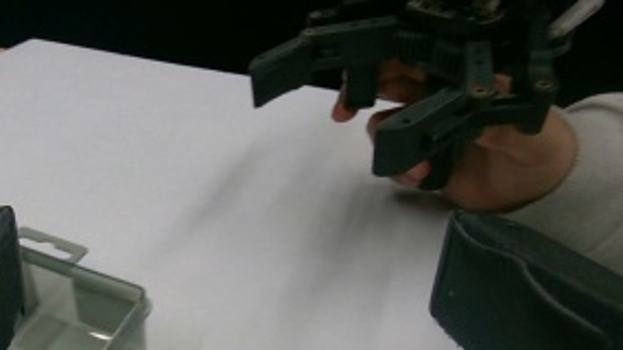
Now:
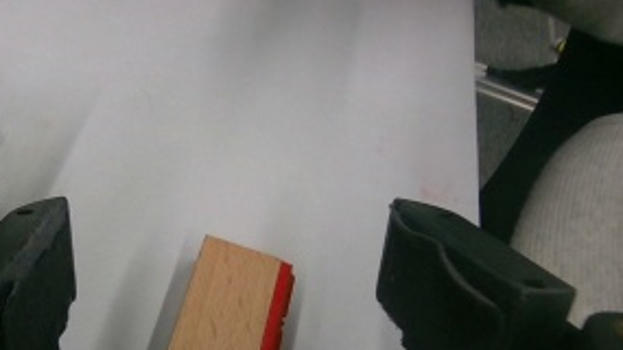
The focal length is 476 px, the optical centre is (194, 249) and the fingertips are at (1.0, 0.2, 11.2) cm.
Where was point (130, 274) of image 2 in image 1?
out of view
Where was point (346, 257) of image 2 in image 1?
out of view
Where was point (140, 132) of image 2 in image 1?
out of view
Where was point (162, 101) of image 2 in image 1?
[249, 337]
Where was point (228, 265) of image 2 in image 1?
out of view
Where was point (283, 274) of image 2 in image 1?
out of view
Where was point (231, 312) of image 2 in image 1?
out of view
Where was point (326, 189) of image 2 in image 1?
out of view
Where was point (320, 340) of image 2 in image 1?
out of view
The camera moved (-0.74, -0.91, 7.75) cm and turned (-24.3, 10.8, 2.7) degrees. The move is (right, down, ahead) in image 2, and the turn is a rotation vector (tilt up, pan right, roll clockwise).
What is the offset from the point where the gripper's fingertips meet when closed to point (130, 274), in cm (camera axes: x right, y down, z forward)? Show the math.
Match in image 1: out of view, so can't triangulate
Depth by eye ≈ 12.9 cm
Right of the camera = (x − centre x) × depth ÷ focal length = (130 − 194) × 12.9 ÷ 476 = -1.7 cm
Down from the camera = (y − centre y) × depth ÷ focal length = (274 − 249) × 12.9 ÷ 476 = 0.7 cm
Offset = (right, down, depth) − fingertips = (-1.7, 0.7, 12.9) − (1.0, 0.2, 11.2) = (-2.7, 0.5, 1.7) cm
Would the fingertips close on that exact spot? no
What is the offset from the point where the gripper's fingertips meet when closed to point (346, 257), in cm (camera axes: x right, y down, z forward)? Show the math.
Match in image 1: out of view, so can't triangulate
Depth by eye ≈ 14.1 cm
Right of the camera = (x − centre x) × depth ÷ focal length = (346 − 194) × 14.1 ÷ 476 = 4.5 cm
Down from the camera = (y − centre y) × depth ÷ focal length = (257 − 249) × 14.1 ÷ 476 = 0.2 cm
Offset = (right, down, depth) − fingertips = (4.5, 0.2, 14.1) − (1.0, 0.2, 11.2) = (3.5, 0.0, 2.9) cm
Would the fingertips close on that exact spot? no
